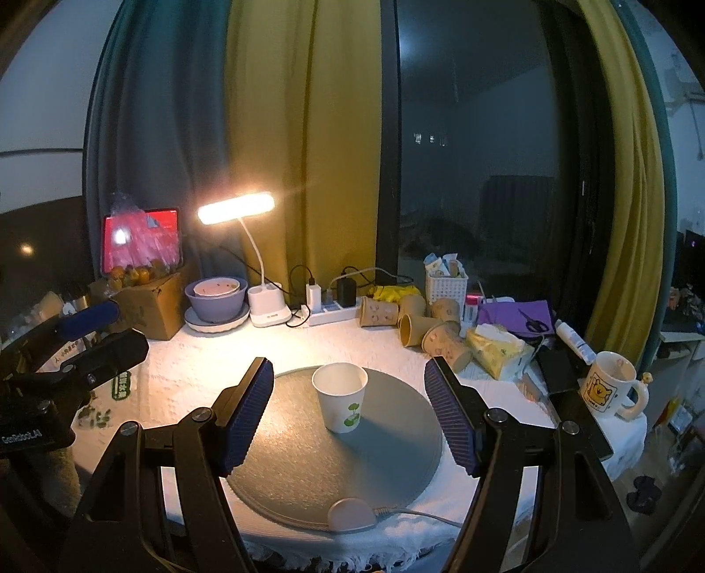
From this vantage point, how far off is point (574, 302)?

about 61.8 centimeters

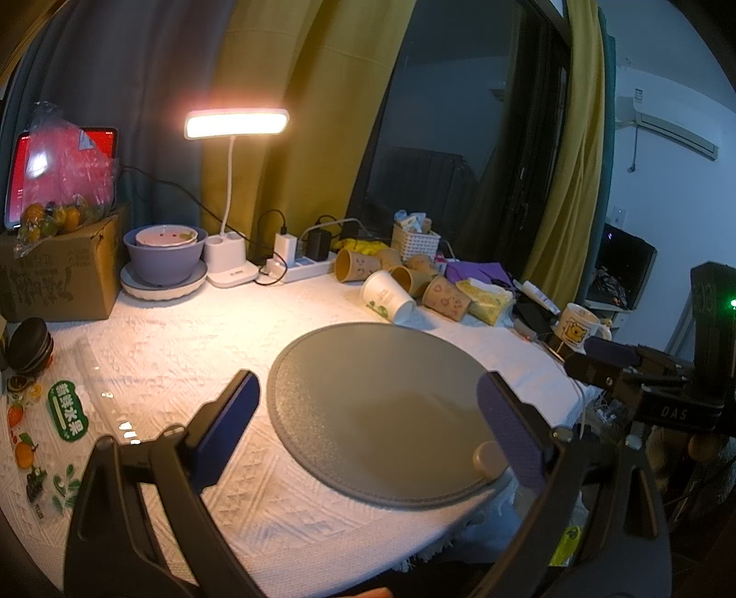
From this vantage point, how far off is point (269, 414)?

about 25.8 centimeters

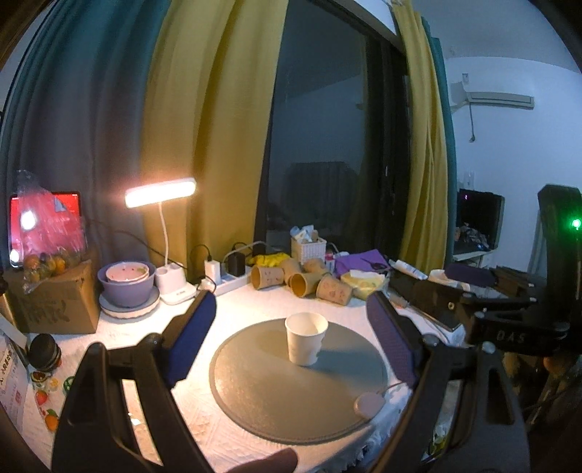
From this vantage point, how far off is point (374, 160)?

about 83.6 centimeters

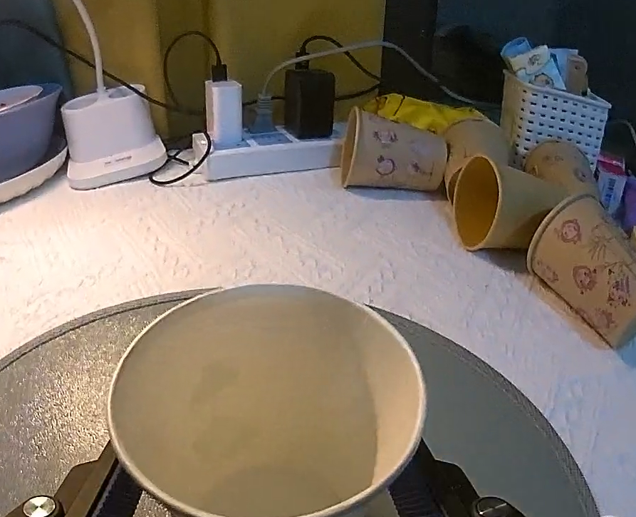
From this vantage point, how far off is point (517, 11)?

about 39.9 centimeters

